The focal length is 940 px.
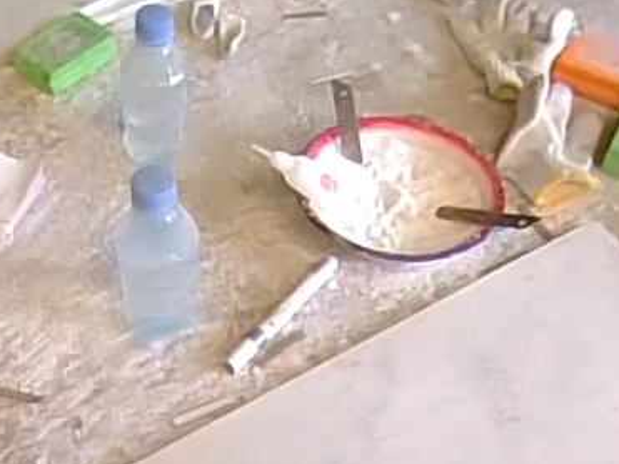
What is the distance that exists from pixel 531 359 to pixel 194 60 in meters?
0.47

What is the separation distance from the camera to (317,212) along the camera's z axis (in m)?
0.81

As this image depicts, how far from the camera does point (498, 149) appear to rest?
936 mm

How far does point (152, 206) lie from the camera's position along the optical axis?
65.2 cm

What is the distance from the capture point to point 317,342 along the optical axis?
76.5 cm

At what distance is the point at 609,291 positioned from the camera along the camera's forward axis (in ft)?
2.69

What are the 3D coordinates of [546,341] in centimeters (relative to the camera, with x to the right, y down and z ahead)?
(18.4, 8.8, 77.8)

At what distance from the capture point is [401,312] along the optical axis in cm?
79.9

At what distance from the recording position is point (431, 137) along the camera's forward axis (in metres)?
0.90

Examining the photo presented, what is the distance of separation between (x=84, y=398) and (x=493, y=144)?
1.532ft

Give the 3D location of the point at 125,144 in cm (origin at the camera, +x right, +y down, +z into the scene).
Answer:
(-17.6, -8.3, 88.8)

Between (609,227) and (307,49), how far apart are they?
1.198ft

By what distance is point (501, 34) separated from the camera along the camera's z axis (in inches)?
42.28

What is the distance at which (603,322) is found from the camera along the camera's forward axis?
0.80 meters

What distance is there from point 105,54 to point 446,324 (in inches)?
18.29

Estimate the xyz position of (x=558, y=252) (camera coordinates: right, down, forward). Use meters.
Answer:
(0.209, 0.020, 0.847)
